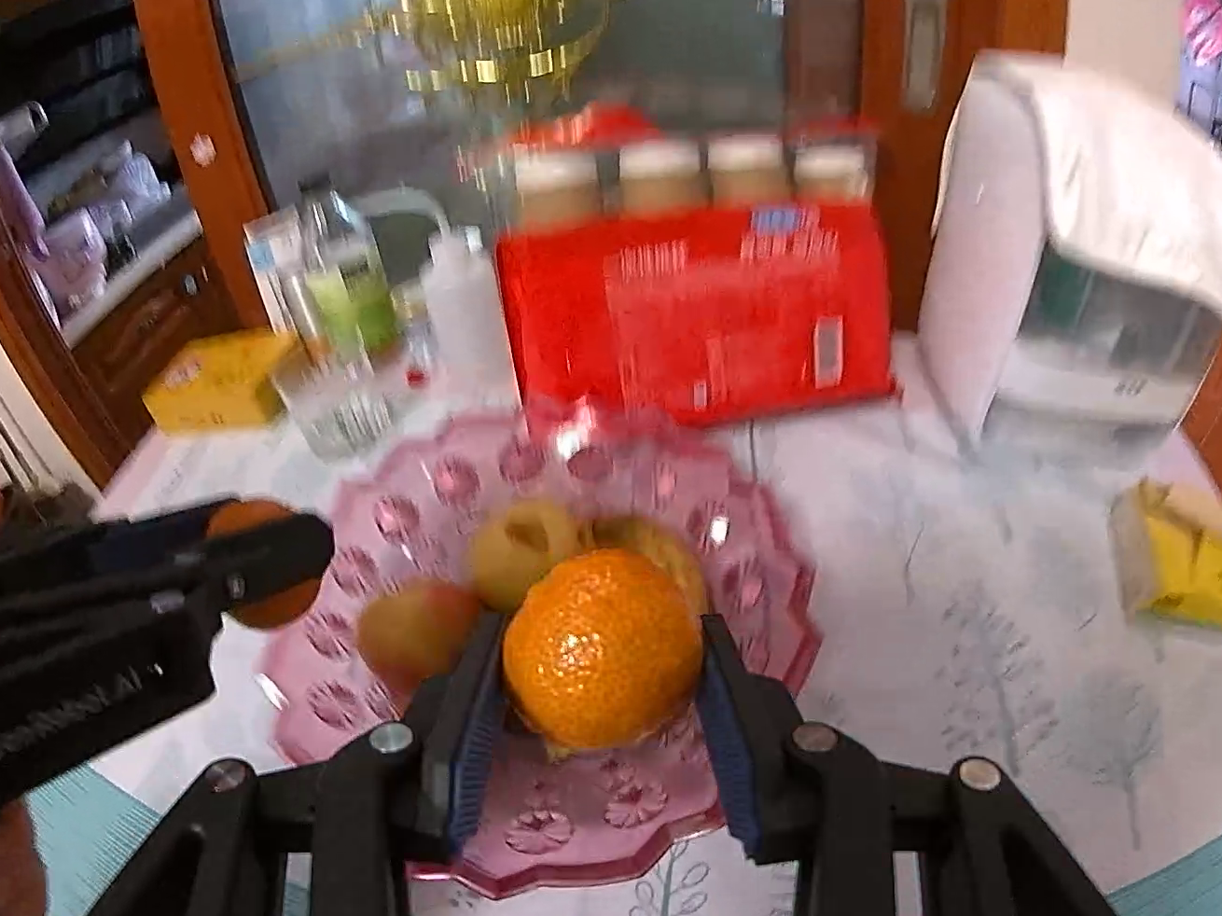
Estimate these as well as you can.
- If the yellow tissue pack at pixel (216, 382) is tapped gently on its left side as the camera sees it, so it shifts a bit, are the yellow-orange citrus fruit at pixel (605, 639) and the yellow tissue pack further apart or closer together afterwards?
- closer together
- Would a hand coming straight in from the left edge of the frame pass the yellow tissue pack's horizontal position before reaching the yellow-orange citrus fruit at pixel (605, 639)'s?
- yes
- Suppose the red package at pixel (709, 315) and the yellow-orange citrus fruit at pixel (605, 639) traded containers that were each made to measure. Which would end up with spare room, the red package or the yellow-orange citrus fruit at pixel (605, 639)?
- the yellow-orange citrus fruit
- Starting a slow upward pan at the bottom of the picture, which would a viewer see before the other: the yellow-orange citrus fruit at pixel (605, 639) or the red package?
- the yellow-orange citrus fruit
- Sorting the yellow tissue pack and the yellow-orange citrus fruit at pixel (605, 639) by pixel row counted from the top, smallest first, which ends up first in the list: the yellow tissue pack or the yellow-orange citrus fruit at pixel (605, 639)?
- the yellow tissue pack
- If you set aside whichever of the yellow tissue pack and the yellow-orange citrus fruit at pixel (605, 639) is farther from the camera, is the yellow-orange citrus fruit at pixel (605, 639) what remains?
- yes
